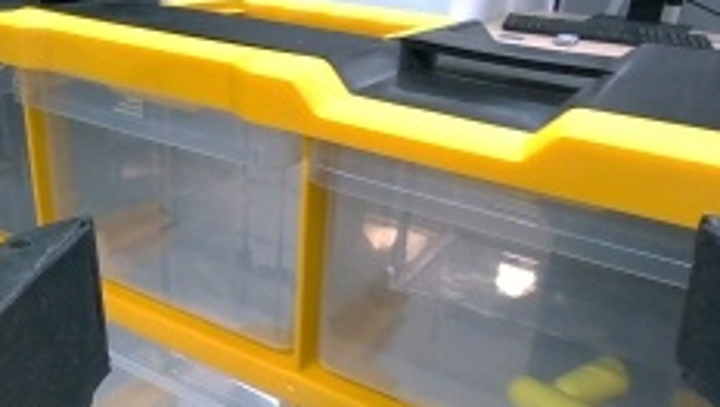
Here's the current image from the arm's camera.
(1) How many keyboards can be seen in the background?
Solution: Just one
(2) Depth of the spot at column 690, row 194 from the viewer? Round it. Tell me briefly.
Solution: It's 5 inches away.
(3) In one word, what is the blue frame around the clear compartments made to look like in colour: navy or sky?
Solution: Yellow
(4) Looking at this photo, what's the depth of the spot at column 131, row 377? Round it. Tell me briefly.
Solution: The camera is 11 inches from the spot at column 131, row 377.
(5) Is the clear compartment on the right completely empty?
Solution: No, there are small objects inside it.
